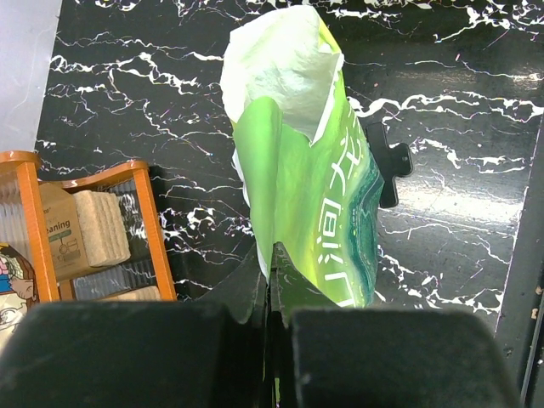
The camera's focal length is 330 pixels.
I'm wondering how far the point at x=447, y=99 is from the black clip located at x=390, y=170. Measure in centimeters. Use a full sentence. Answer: The real-world distance between the black clip located at x=390, y=170 and the point at x=447, y=99 is approximately 10 cm.
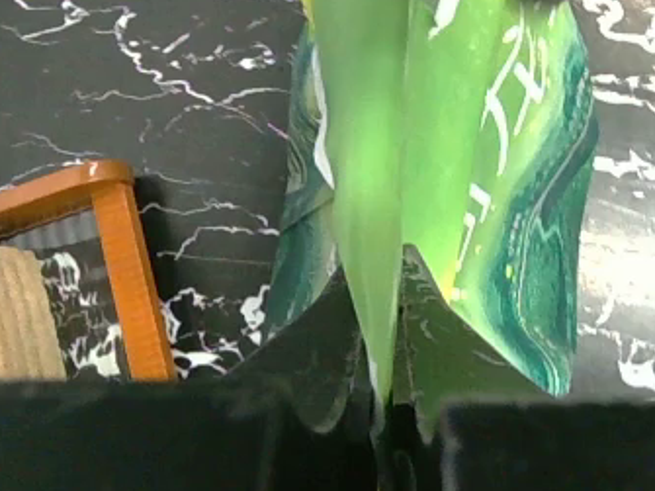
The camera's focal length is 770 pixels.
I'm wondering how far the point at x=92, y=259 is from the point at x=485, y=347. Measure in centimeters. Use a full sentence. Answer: The real-world distance between the point at x=485, y=347 and the point at x=92, y=259 is approximately 36 cm.
